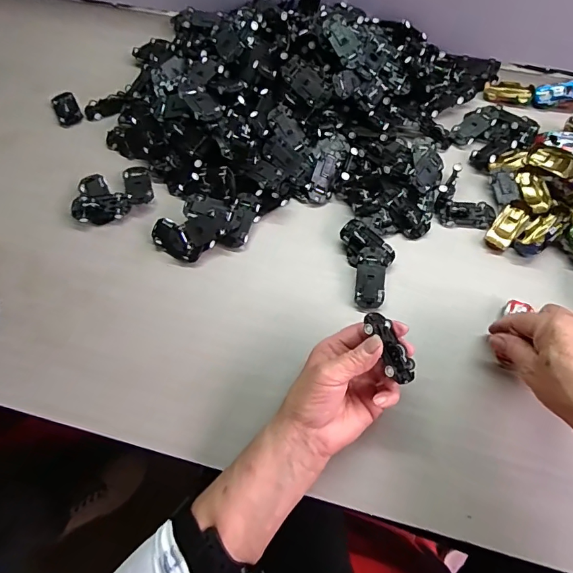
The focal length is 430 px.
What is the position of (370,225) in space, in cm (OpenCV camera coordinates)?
(9.6, -6.9, 47.5)

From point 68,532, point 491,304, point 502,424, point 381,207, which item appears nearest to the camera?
point 502,424

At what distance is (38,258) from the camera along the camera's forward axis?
19.72 inches

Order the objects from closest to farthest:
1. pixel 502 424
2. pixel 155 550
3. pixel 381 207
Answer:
pixel 155 550, pixel 502 424, pixel 381 207

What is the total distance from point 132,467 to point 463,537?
0.889 m

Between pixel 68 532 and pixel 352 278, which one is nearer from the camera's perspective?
pixel 352 278

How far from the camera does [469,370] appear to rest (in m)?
0.411

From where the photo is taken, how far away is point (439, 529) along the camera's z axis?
368 millimetres

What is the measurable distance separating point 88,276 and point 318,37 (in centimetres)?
38.4

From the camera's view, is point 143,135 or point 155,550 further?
point 143,135

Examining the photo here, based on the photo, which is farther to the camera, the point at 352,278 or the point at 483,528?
the point at 352,278

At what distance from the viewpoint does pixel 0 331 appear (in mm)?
473

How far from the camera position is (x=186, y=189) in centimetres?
51.1

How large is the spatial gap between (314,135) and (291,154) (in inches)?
1.55

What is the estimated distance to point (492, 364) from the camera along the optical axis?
0.415 meters

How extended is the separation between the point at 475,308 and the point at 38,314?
457 mm

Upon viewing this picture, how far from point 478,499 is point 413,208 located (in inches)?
11.47

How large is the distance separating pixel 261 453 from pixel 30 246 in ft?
1.175

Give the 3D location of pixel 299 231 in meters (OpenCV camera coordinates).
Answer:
(0.016, -0.065, 0.492)

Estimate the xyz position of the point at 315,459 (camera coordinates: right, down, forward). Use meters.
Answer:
(0.025, 0.142, 0.365)

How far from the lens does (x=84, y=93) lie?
2.055 feet

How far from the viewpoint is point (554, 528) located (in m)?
0.355

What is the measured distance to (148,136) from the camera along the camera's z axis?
0.518 metres
